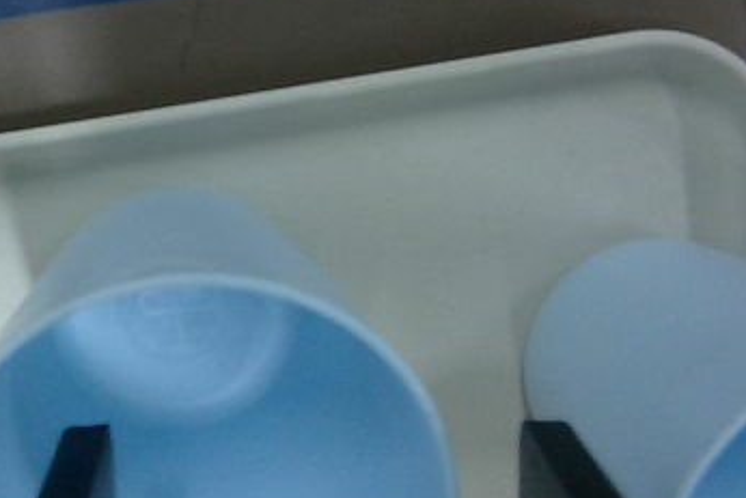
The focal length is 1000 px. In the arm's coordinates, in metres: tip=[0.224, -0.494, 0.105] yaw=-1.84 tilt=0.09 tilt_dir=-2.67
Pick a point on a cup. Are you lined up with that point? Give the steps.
Cup: at (285, 483)
Spot straight below the gripper: (273, 315)
Error right in the picture ≈ 0.000 m
Error up in the picture ≈ -0.028 m
Picture right, in the arm's axes = (cos(yaw), sin(yaw)) = (cos(-1.84), sin(-1.84)) = (-0.266, -0.964)
Picture up, in the arm's axes = (-sin(yaw), cos(yaw)) = (0.964, -0.266)
Move = error right * picture right + error up * picture up = 0.000 * (-0.266, -0.964) + (-0.028) * (0.964, -0.266) = (-0.027, 0.007) m
New position = tip + move = (0.224, -0.494) + (-0.027, 0.007) = (0.197, -0.487) m
Distance to move = sqrt((-0.027)^2 + 0.007^2) = 0.028 m
Lined up (within 0.02 m)? 0.028 >= 0.02, so no
